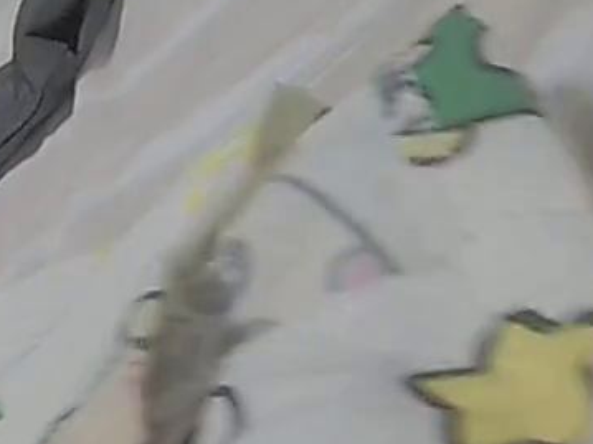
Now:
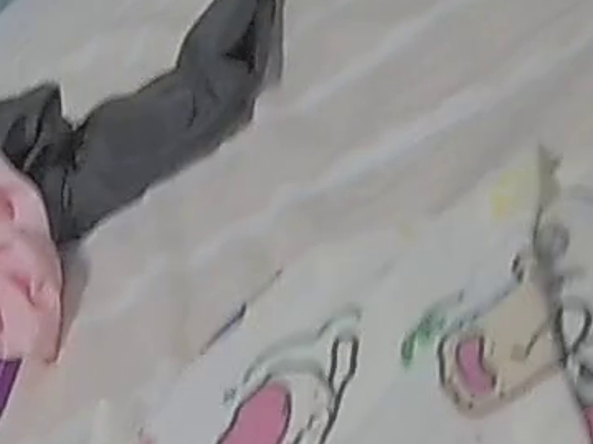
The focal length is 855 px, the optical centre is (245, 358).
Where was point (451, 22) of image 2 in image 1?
out of view
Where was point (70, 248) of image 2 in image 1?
out of view
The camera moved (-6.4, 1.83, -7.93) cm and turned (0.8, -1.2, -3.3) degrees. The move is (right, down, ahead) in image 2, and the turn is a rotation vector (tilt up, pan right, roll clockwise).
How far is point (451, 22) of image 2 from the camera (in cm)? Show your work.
In image 1: out of view, so can't triangulate
Depth by eye ≈ 35.6 cm
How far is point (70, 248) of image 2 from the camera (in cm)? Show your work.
In image 1: out of view, so can't triangulate
Depth by eye ≈ 52.2 cm
